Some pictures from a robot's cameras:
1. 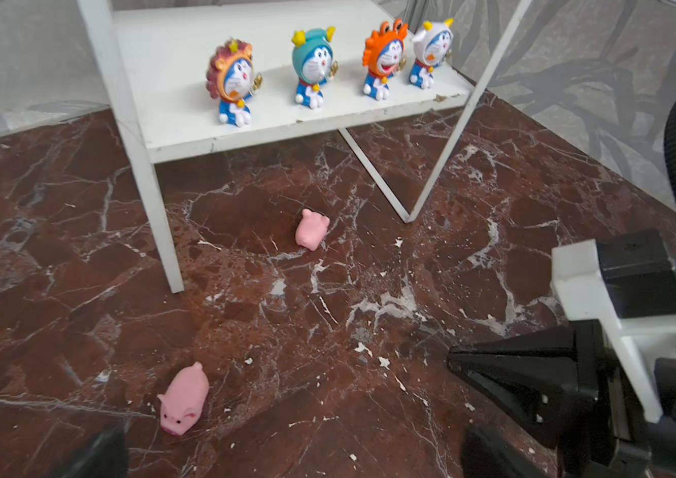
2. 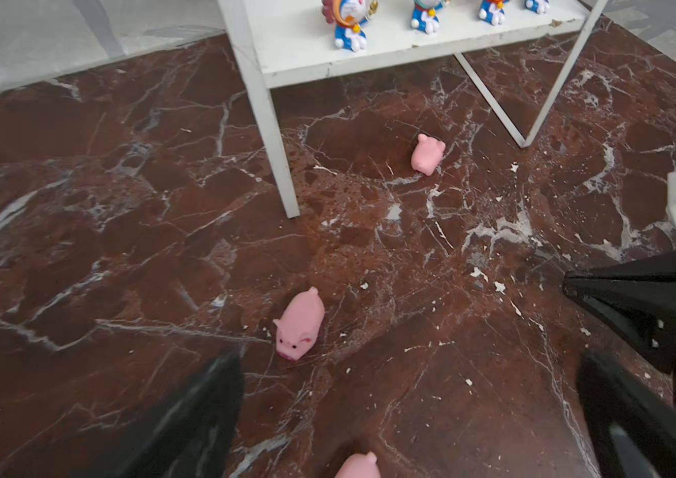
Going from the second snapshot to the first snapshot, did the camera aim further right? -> yes
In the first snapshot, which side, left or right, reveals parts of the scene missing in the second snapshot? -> right
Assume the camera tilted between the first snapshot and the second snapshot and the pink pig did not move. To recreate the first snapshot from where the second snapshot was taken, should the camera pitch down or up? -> up
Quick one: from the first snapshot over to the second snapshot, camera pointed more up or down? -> down
